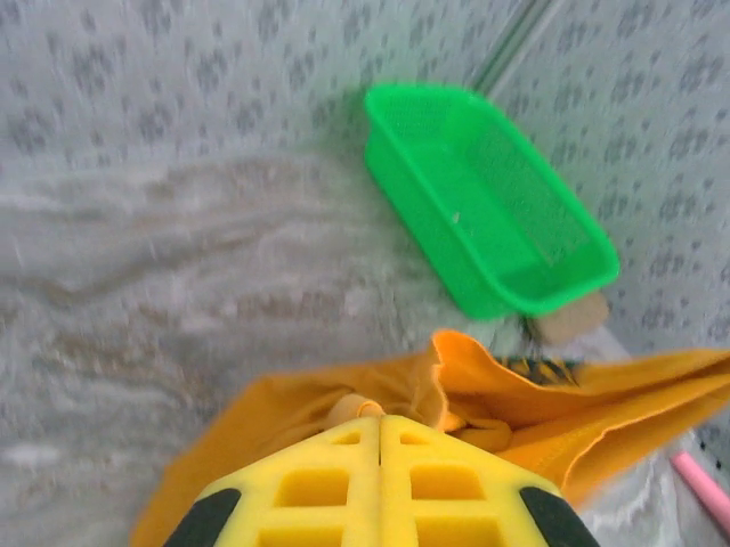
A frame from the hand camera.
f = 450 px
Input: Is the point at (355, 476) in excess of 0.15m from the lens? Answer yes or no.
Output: no
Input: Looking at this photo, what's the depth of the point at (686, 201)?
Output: 0.613m
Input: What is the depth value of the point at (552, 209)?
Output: 0.661m
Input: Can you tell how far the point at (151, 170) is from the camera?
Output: 0.499m
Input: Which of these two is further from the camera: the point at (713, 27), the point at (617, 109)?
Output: the point at (617, 109)
